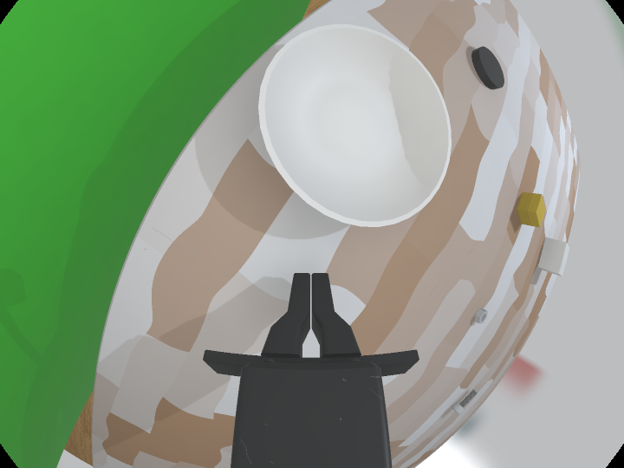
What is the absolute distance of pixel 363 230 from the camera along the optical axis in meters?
0.153

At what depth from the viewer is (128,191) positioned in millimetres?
416

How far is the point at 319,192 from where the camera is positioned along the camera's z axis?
4.75 inches

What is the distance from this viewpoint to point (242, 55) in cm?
48.5

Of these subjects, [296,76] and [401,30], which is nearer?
[296,76]

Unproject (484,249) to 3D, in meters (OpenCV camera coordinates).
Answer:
(0.181, 0.016, 0.198)

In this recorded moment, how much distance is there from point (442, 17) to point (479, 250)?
248mm

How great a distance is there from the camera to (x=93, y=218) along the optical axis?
0.310m

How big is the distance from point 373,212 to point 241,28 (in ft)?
1.744

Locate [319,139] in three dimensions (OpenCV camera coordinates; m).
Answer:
(0.004, -0.055, 0.130)

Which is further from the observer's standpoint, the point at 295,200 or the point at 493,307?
the point at 493,307

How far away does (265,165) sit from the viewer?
0.421 ft

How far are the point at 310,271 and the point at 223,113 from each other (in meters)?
0.111

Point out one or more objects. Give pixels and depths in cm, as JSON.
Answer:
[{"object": "cap", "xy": [488, 68], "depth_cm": 15.0}, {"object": "cube", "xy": [531, 209], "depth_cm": 18.9}, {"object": "bowl", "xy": [355, 125], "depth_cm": 13.4}, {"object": "nut", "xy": [481, 315], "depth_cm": 20.8}, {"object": "block", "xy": [554, 256], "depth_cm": 23.4}, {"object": "bolt", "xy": [467, 399], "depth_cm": 25.6}]

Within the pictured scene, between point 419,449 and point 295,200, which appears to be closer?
point 295,200

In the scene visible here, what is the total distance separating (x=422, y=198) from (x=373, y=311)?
0.091 meters

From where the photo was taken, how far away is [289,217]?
13.8 centimetres

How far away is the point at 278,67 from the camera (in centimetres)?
9.6
